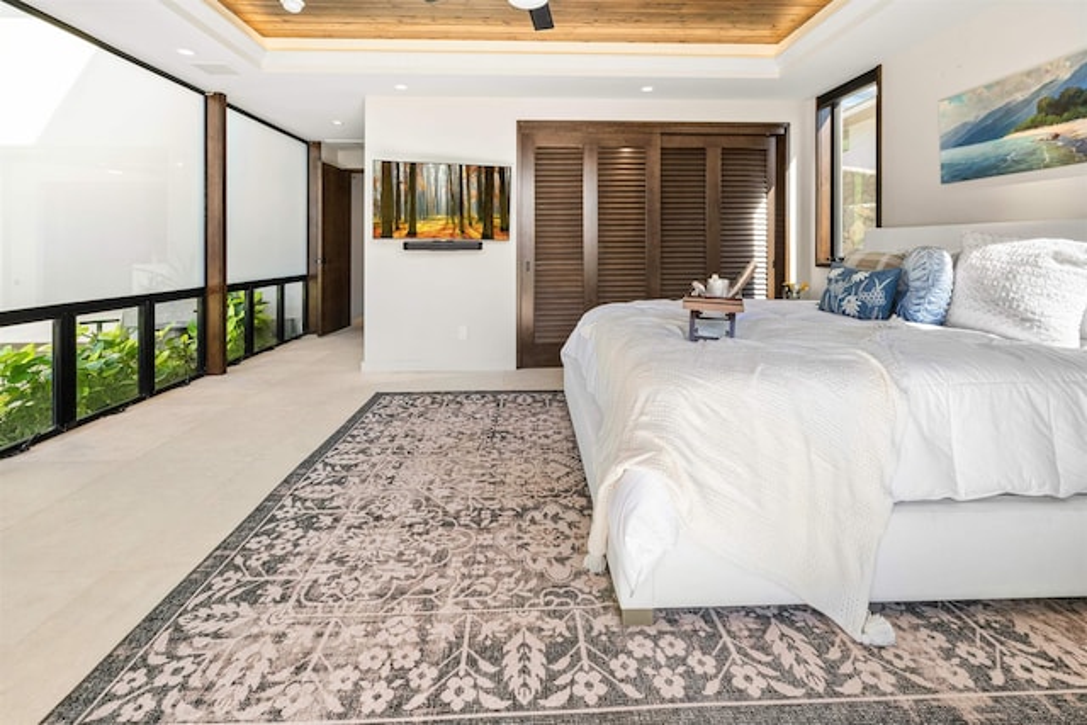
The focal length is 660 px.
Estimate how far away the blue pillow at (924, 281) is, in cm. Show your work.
Edges: (925, 246), (925, 324)
True size ≈ 35.6 cm
Apparent size = 324 - 246 = 78 px
Distance from the camera = focal length · true size / apparent size = 660 · 35.6 / 78 = 301.2 cm
